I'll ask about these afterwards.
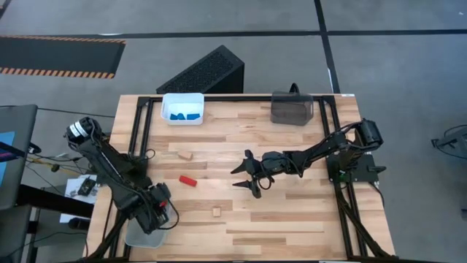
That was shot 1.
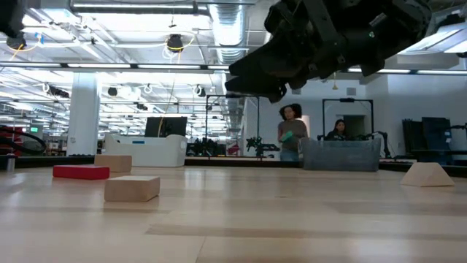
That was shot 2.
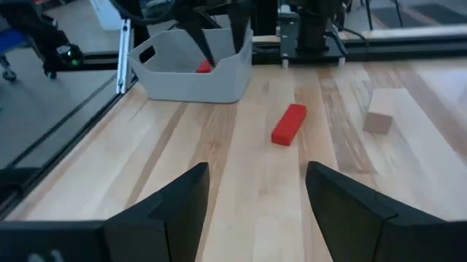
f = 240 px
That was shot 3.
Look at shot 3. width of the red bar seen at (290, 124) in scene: 2.7 cm.
